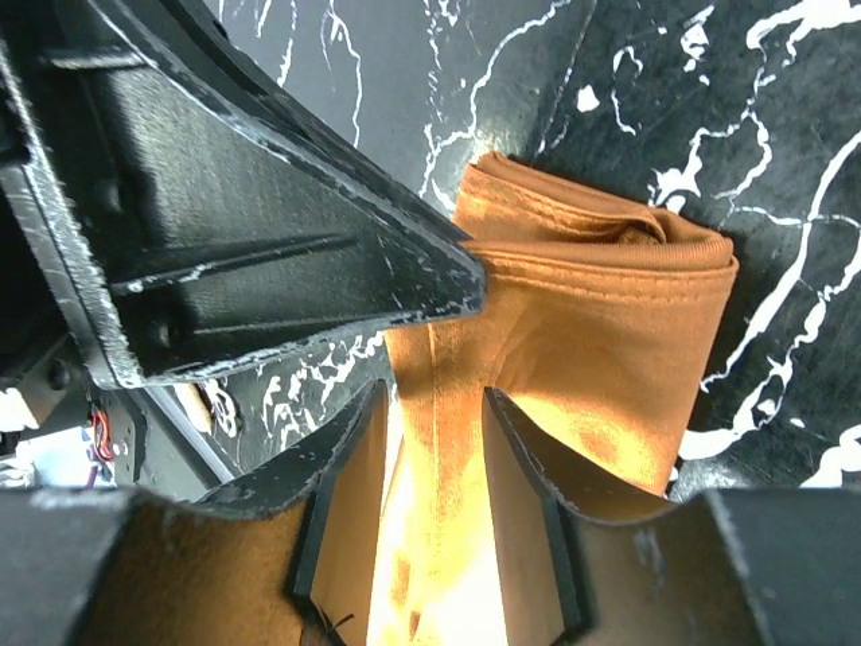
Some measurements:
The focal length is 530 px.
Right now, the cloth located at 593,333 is 4.9 cm from the gripper tips.
